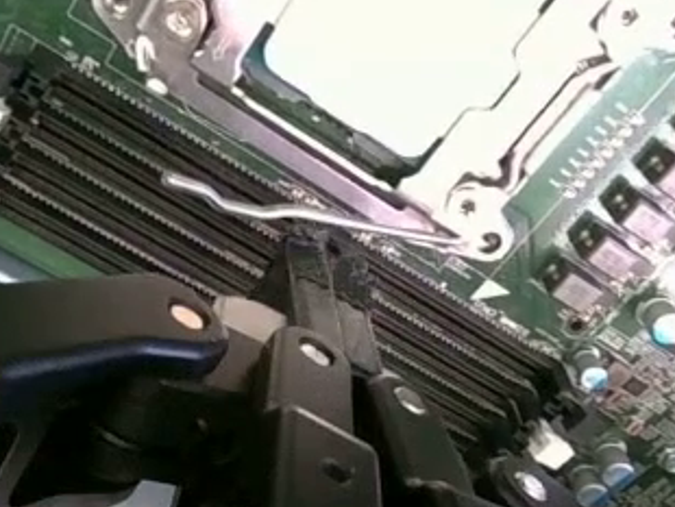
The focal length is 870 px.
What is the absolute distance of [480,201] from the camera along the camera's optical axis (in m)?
0.186

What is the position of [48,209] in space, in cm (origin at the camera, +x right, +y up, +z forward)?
(-6.3, 1.0, 18.5)

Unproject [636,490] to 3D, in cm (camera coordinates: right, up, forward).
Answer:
(8.0, -6.4, 23.5)

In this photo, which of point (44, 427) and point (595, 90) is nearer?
point (44, 427)

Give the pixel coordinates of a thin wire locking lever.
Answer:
(277, 212)

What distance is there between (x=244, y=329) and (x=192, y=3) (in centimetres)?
7.0

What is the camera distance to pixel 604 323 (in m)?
0.210

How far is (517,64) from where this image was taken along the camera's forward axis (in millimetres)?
174

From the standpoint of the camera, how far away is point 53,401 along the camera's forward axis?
0.308 ft

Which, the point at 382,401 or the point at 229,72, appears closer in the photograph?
the point at 382,401

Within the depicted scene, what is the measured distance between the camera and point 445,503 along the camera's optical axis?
0.097 metres

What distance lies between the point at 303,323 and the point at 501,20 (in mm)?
74

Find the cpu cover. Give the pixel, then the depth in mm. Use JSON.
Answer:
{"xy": [538, 75], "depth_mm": 175}

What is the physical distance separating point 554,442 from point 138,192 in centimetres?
11.0

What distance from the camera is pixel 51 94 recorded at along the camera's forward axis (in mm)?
172

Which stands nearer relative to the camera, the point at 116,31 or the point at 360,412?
the point at 360,412

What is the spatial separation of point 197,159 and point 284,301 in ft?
0.174

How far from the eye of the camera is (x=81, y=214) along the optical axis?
0.616 feet

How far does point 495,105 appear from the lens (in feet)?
0.582
